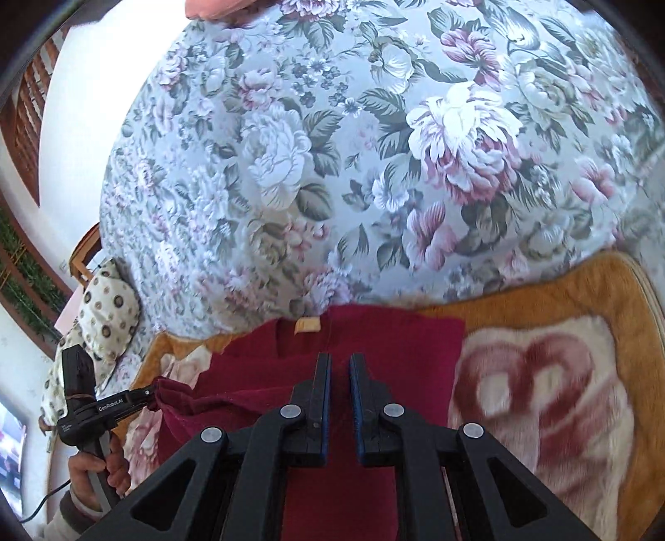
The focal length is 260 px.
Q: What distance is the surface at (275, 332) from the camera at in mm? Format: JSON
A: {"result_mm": 391}
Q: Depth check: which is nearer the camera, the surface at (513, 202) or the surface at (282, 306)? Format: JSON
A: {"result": "surface at (513, 202)"}
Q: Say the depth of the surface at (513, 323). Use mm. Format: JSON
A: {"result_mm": 212}
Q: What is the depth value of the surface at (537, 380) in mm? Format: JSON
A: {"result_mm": 157}
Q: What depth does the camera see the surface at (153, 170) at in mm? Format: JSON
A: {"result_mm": 366}
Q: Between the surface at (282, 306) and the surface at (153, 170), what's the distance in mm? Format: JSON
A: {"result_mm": 377}
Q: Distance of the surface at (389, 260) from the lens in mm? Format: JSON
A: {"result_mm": 281}
